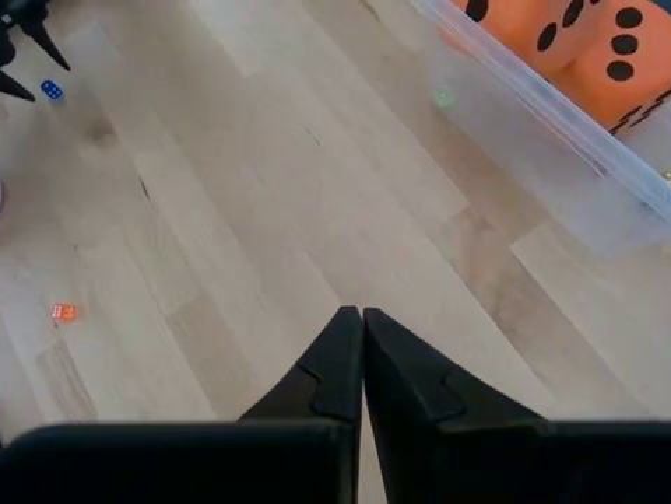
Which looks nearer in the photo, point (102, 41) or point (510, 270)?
point (510, 270)

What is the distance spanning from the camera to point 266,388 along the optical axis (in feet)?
1.244

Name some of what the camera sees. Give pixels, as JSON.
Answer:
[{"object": "clear bin", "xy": [604, 154]}]

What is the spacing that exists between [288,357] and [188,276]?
0.120 m

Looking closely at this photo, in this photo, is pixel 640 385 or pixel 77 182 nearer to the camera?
pixel 640 385

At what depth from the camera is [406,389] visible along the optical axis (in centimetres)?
6.9

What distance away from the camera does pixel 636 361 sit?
348 mm

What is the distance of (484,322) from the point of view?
1.212 ft

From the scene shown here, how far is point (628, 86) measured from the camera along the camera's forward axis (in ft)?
1.033

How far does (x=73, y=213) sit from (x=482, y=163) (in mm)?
396

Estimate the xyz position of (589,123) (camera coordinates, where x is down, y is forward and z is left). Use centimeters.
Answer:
(-7.0, 24.9, -13.8)

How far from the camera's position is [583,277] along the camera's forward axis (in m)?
0.367

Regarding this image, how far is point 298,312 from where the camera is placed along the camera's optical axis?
391mm

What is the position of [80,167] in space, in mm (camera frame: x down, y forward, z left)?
(-87, 457, 263)

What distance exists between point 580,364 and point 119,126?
0.479 m

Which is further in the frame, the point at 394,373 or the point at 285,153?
the point at 285,153

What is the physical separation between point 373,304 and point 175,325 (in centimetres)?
17.8

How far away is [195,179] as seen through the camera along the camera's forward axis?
43.5 cm
